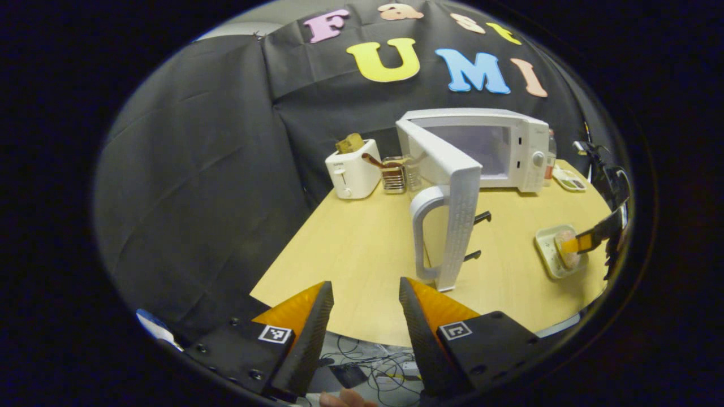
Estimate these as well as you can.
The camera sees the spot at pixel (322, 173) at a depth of 1059 millimeters.
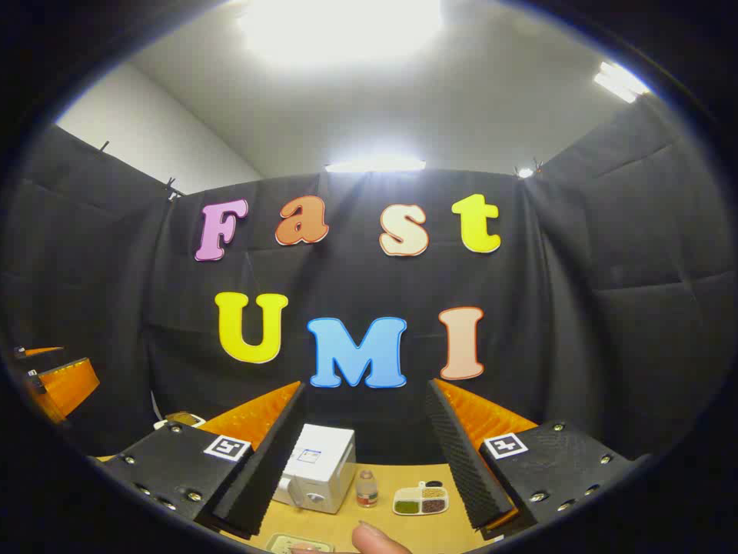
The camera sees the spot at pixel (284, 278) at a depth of 871 millimeters.
